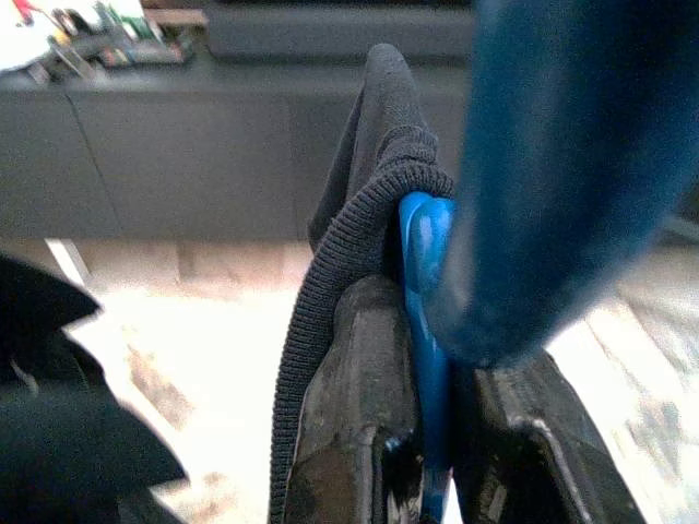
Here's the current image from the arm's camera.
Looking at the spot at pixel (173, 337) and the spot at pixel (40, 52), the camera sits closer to the spot at pixel (40, 52).
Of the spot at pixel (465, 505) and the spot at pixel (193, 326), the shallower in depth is the spot at pixel (465, 505).
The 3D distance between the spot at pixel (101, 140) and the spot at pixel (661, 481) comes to 121.9 cm.
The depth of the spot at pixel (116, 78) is 78.6 cm.
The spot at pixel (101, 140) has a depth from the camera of 82.8 cm.
